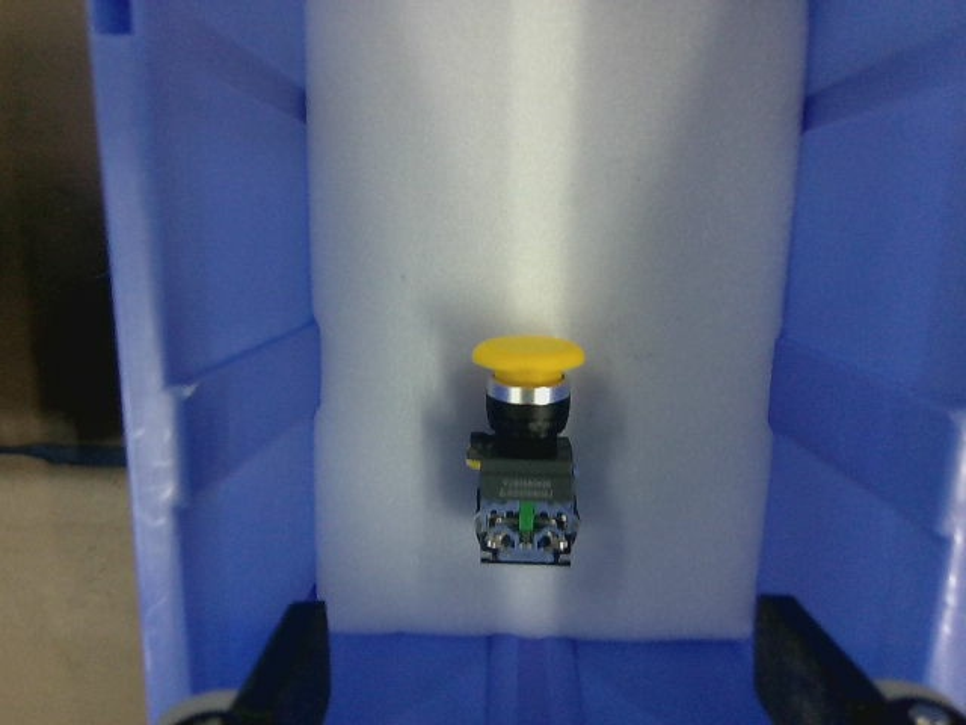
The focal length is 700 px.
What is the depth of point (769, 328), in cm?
26.1
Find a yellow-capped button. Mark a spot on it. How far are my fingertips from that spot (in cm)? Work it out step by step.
Where the fingertips would meet: at (537, 615), depth ≈ 16.0 cm
Yellow-capped button: at (524, 361), depth ≈ 23.6 cm
Ahead = object depth - fingertip depth = 23.6 - 16.0 = 7.6 cm
Right of the fingertips ≈ 0.1 cm
Down from the fingertips ≈ -5.8 cm
Total distance = √(ahead² + right² + down²) = √(7.6² + 0.1² + (-5.8)²) = 9.6 cm
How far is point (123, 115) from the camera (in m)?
0.151
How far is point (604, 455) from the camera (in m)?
0.270
